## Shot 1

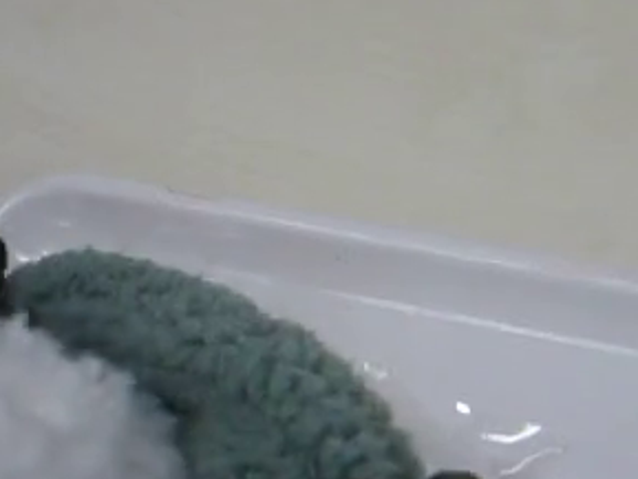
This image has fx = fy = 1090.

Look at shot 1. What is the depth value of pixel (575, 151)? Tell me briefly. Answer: Somewhere near 11.8 inches.
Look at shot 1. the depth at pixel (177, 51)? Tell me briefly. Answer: 13.8 inches from the camera.
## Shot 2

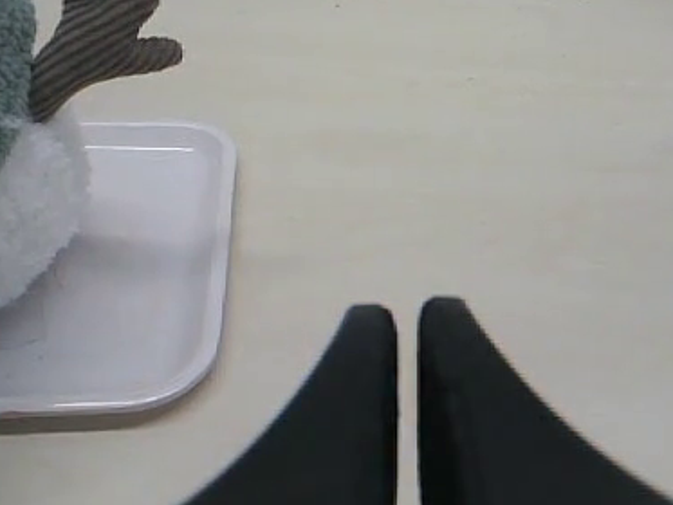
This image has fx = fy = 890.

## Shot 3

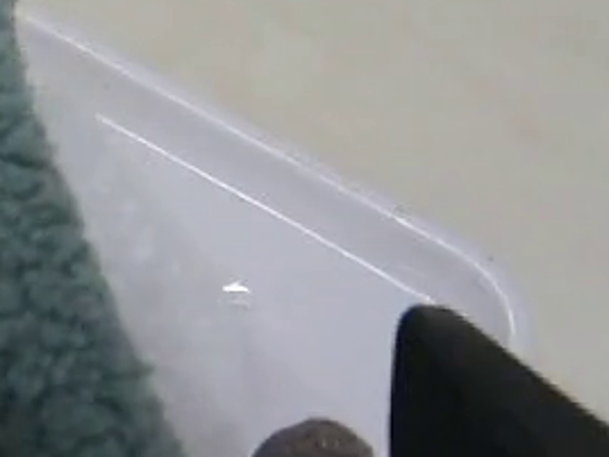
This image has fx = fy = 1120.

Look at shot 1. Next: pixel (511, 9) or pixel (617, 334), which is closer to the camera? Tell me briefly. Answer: Pixel (617, 334), it seems.
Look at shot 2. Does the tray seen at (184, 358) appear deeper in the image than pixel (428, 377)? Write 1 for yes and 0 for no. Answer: 1
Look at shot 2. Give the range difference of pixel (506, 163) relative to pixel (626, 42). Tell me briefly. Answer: -4.9 inches, approximately.
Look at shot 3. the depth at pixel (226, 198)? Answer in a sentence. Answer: The camera is 13.8 inches from pixel (226, 198).
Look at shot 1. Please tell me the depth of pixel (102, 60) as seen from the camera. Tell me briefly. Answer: Maybe 14.0 inches.
